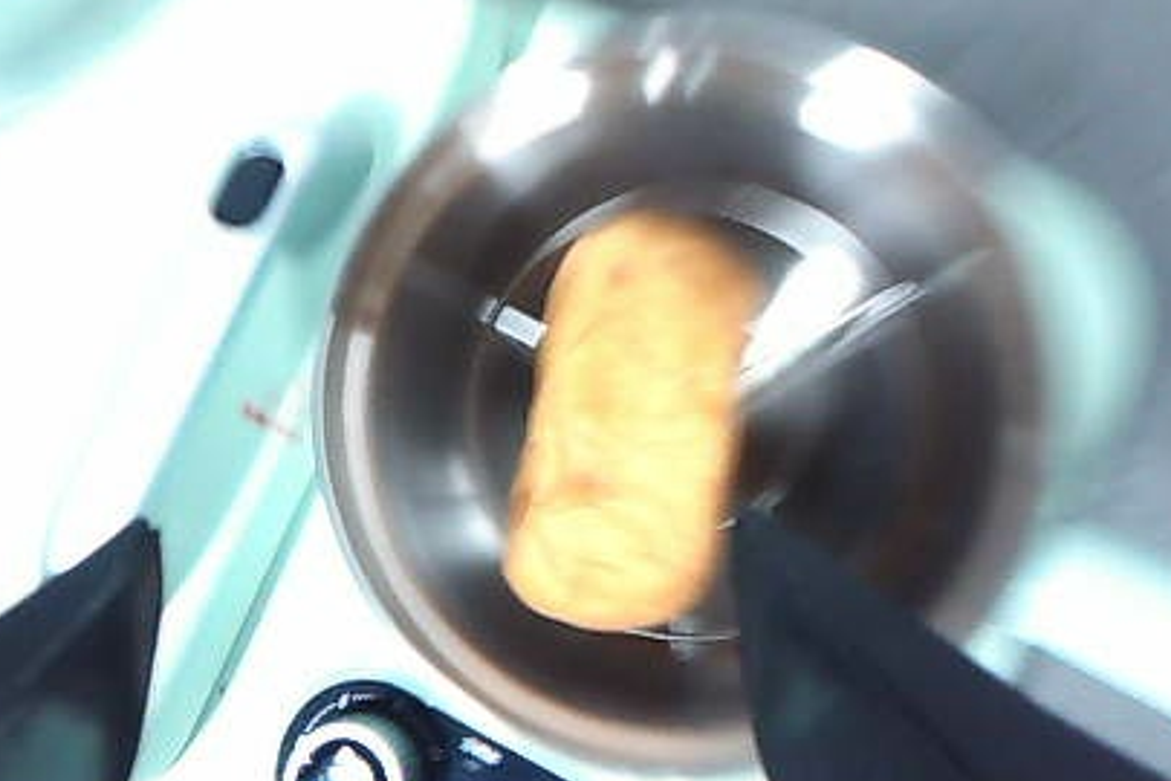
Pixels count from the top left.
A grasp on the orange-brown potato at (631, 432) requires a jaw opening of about 4.3 cm.
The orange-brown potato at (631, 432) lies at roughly 26.8 cm from the camera.
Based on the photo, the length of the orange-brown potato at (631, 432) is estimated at 9.0 cm.
